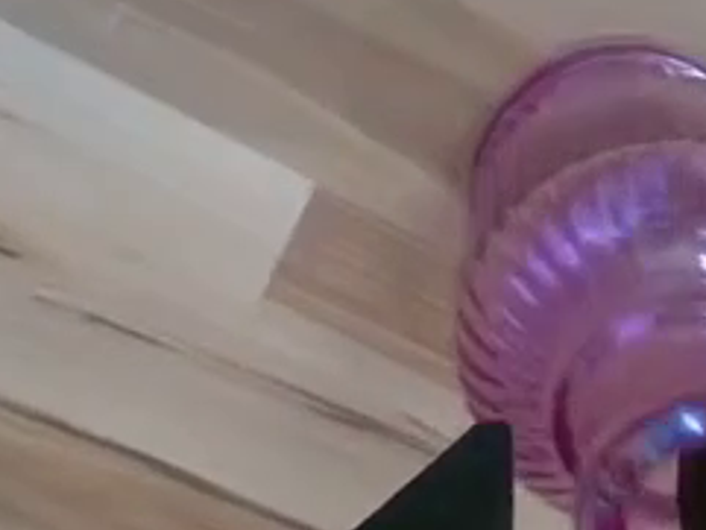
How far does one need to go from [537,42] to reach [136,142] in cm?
9.2

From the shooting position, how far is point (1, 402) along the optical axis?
0.257m

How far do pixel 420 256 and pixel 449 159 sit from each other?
24mm

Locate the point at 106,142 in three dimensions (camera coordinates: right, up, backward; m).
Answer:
(-0.054, 0.027, -0.226)

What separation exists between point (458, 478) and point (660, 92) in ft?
0.391

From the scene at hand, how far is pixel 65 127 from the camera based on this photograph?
22.7 cm

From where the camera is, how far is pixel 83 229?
23.5cm

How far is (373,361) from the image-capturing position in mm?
235

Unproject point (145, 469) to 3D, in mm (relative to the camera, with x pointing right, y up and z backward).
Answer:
(-53, -54, -258)

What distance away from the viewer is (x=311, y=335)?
0.236 m

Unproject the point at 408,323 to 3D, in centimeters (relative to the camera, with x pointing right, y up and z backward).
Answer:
(1.4, -1.4, -23.0)

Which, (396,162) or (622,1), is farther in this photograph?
(396,162)

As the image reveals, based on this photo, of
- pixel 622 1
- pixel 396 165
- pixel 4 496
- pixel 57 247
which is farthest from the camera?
pixel 4 496

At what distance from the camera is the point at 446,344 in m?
0.230

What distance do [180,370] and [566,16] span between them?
5.00 inches

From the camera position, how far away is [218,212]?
0.228m

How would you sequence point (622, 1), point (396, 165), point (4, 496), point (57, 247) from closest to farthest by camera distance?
point (622, 1) < point (396, 165) < point (57, 247) < point (4, 496)

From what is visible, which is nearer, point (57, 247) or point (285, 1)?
point (285, 1)

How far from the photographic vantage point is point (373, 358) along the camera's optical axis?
0.235 meters

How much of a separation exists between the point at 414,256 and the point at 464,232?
0.043 feet

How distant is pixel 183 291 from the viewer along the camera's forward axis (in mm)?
237

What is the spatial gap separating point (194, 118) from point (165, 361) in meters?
0.063

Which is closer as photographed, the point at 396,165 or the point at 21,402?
the point at 396,165
